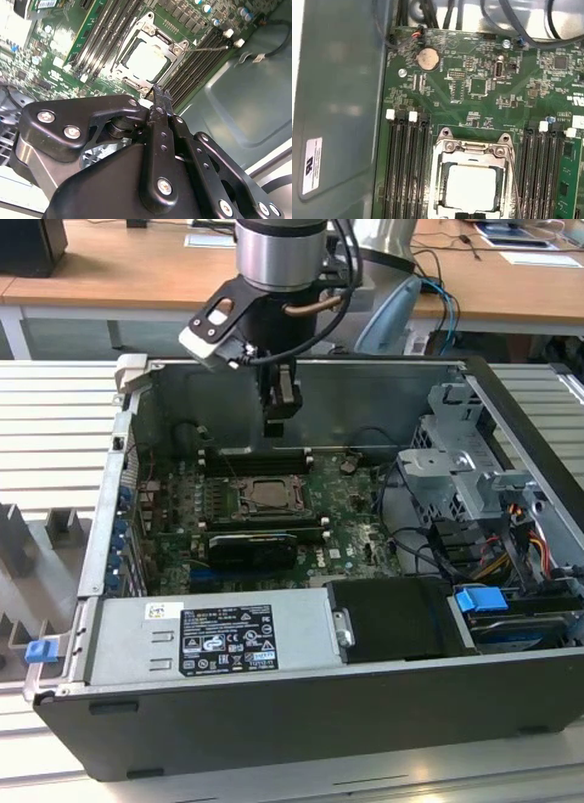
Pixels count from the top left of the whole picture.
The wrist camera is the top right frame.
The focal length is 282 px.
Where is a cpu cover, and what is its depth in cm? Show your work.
Position in the image: (470, 150)
Opposite edges: (430, 181), (516, 188)
Size in pixels = √((516 - 430)² + (188 - 181)²) = 86 px
Actual size ≈ 8.0 cm
Depth = focal length × actual size / size in pixels = 282 × 8.0 / 86 = 26.2 cm
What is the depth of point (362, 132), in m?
0.23
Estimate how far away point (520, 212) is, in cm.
25.8
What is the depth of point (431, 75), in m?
0.26
